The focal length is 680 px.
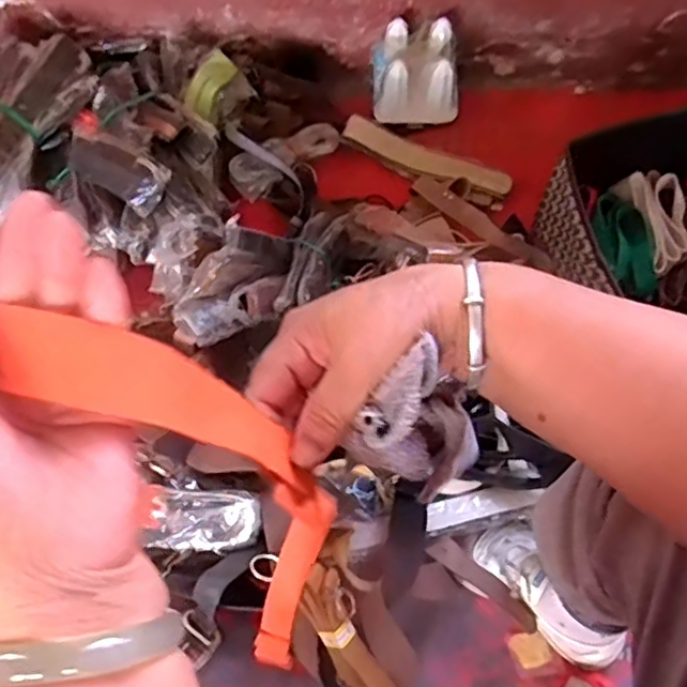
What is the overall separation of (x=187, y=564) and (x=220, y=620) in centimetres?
8.8

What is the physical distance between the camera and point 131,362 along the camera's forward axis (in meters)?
0.252

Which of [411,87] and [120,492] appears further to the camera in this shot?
[411,87]

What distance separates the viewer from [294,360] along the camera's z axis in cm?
32.3

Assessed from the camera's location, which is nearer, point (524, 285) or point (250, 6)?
point (524, 285)

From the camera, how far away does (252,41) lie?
1.073 m

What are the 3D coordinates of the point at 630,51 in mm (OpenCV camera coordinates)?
(446, -450, 1099)

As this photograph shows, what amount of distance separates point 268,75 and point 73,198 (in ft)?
1.135

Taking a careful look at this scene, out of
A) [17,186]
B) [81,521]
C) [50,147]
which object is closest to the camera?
[81,521]

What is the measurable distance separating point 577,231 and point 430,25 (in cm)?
42.0

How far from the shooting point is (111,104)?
933 mm

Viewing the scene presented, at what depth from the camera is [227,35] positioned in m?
1.062

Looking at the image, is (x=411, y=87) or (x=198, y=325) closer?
(x=198, y=325)

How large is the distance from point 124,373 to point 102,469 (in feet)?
0.118

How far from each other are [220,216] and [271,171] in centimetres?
10.6

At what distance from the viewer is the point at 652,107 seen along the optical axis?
1079 mm

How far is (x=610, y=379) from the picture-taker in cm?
30.6

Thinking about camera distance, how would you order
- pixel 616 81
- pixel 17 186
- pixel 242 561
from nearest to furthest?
pixel 242 561 < pixel 17 186 < pixel 616 81

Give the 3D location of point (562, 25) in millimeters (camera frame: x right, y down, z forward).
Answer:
(325, -471, 1054)

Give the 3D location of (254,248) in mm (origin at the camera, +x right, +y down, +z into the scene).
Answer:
(-95, -100, 732)

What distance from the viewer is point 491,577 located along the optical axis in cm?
69.9

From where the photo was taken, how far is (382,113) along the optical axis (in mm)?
1044

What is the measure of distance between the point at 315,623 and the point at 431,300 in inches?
18.51
